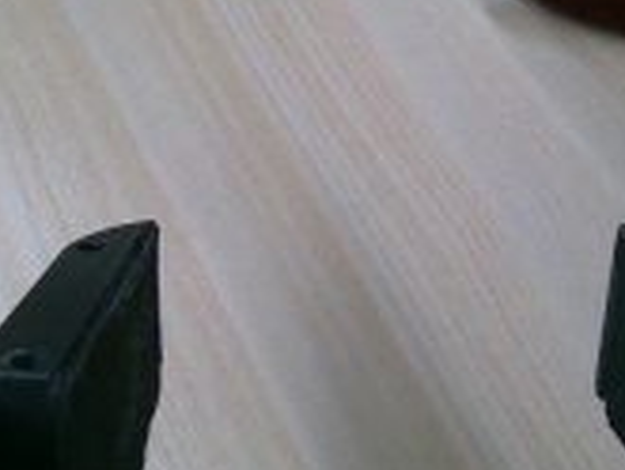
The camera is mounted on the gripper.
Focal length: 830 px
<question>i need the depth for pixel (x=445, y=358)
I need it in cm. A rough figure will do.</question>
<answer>17 cm</answer>
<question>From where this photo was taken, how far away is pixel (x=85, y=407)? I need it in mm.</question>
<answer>75 mm</answer>
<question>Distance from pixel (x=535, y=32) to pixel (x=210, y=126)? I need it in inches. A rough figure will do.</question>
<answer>3 in</answer>
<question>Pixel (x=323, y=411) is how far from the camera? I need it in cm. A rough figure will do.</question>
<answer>17 cm</answer>
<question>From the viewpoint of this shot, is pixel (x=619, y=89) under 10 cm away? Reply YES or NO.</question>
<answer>NO</answer>
